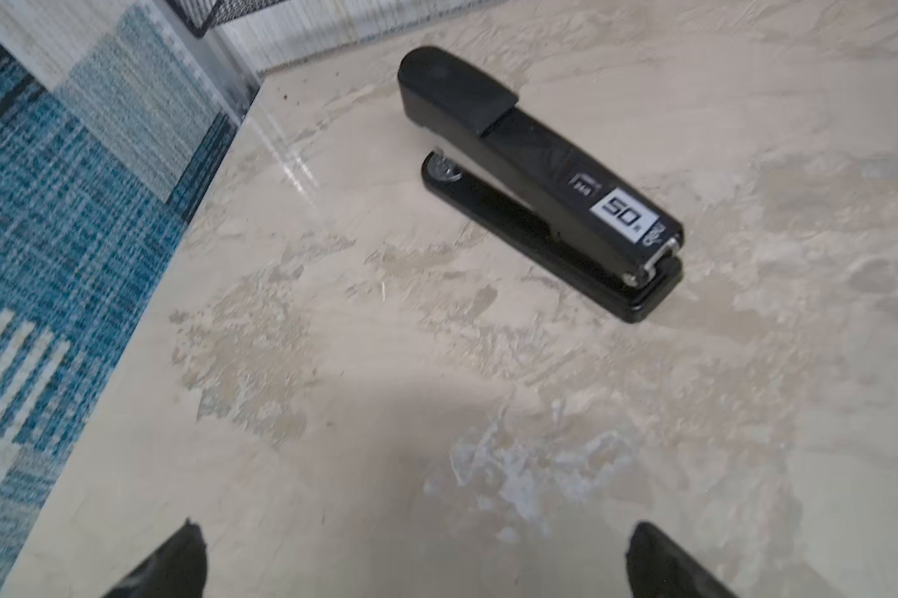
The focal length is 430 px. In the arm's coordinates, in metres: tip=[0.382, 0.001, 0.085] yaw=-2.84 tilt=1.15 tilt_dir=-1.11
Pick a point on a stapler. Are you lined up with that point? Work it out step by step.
Stapler: pixel (536, 183)
Spot straight below the gripper: (481, 581)
Gap right in the image ≈ 0.046 m
Gap up in the image ≈ 0.119 m
Image right, in the arm's axes = (cos(yaw), sin(yaw)) = (cos(-2.84), sin(-2.84)) = (-0.955, -0.297)
Image up, in the arm's axes = (-sin(yaw), cos(yaw)) = (0.297, -0.955)
Move = gap right · image right + gap up · image up = 0.046 · (-0.955, -0.297) + 0.119 · (0.297, -0.955) = (-0.009, -0.127) m
Goal = tip + move = (0.382, 0.001) + (-0.009, -0.127) = (0.373, -0.126) m
Length of the move = √((-0.009)² + (-0.127)²) = 0.127 m
Lined up (within 0.02 m)? 0.127 ≥ 0.02, so no
